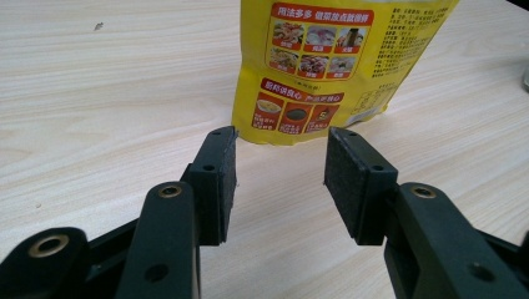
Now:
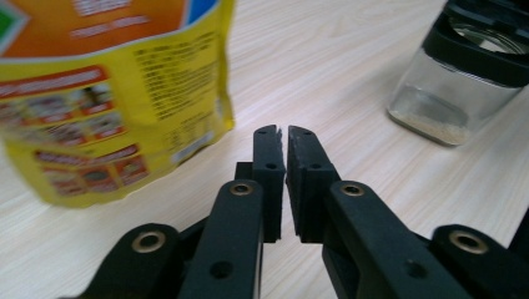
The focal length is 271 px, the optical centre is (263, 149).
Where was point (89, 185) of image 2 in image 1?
[282, 122]
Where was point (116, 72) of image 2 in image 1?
[374, 22]
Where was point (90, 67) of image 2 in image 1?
[367, 11]
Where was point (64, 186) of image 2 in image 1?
[263, 117]
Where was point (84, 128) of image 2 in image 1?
[326, 65]
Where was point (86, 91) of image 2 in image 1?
[351, 31]
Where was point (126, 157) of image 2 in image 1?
[329, 103]
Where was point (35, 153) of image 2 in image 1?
[267, 80]
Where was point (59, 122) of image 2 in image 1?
[316, 53]
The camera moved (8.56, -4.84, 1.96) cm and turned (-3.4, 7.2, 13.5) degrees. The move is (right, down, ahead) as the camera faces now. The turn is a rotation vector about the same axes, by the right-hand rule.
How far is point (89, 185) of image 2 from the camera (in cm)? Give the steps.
In image 1: (282, 122)
Lens distortion: small
Corrected for the turn = (282, 122) rotated by (3.4, -7.2, -13.5) degrees = (239, 106)
Parallax in x = 239 − 89 = 150 px
Pixels from centre = 239 − 263 = -24 px
Depth = (focal length × move right − pixels from centre × move ahead) / parallax = (271 × 8.56 − (-24) × 1.96) / 150 = (2319.76 − (-47.04)) / 150 = 2366.8 / 150 = 15.8 cm
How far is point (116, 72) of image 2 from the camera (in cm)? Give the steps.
In image 1: (374, 22)
Lens distortion: small
Corrected for the turn = (374, 22) rotated by (3.4, -7.2, -13.5) degrees = (305, -12)
Parallax in x = 305 − 116 = 189 px
Pixels from centre = 305 − 263 = 42 px
Depth = (focal length × move right − pixels from centre × move ahead) / parallax = (271 × 8.56 − 42 × 1.96) / 189 = (2319.76 − 82.32) / 189 = 2237.44 / 189 = 11.8 cm
